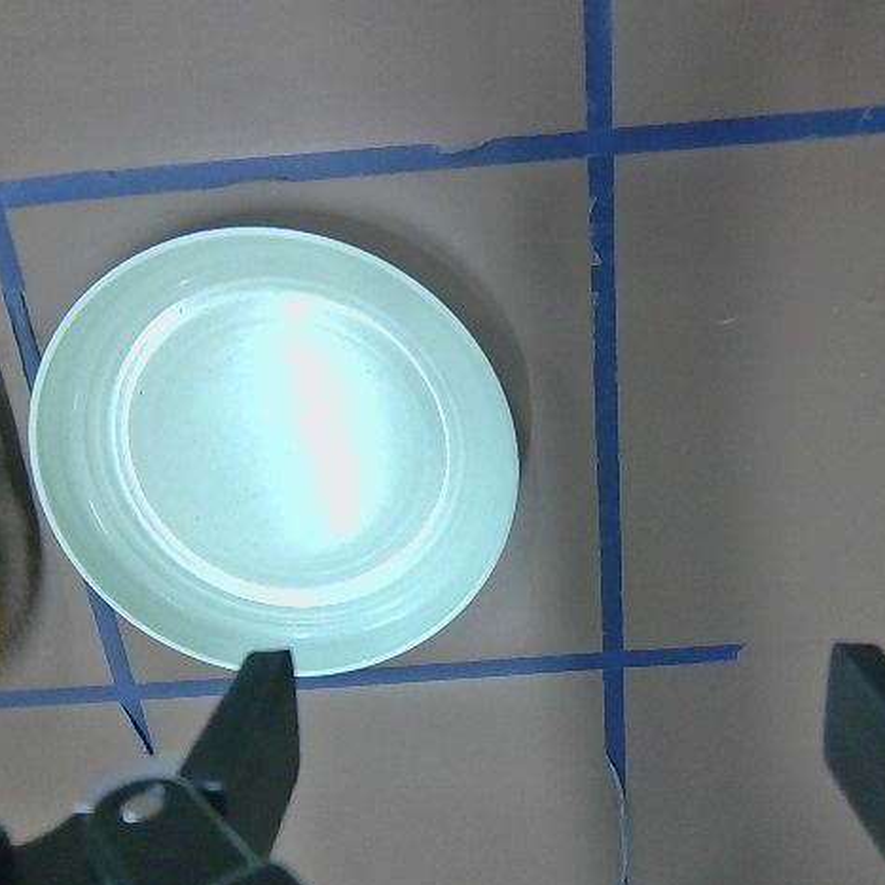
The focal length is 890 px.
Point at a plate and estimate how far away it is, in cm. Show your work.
Position in the image: (277, 459)
Endpoints: (31, 426), (515, 473)
Size in pixels = sqrt((515 - 31)^2 + (473 - 426)^2) = 486 px
Real size: about 19.5 cm
Depth = focal length * real size / size in pixels = 890 * 19.5 / 486 = 35.7 cm
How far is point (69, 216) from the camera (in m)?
0.346
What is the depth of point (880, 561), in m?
0.407
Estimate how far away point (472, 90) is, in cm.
32.8
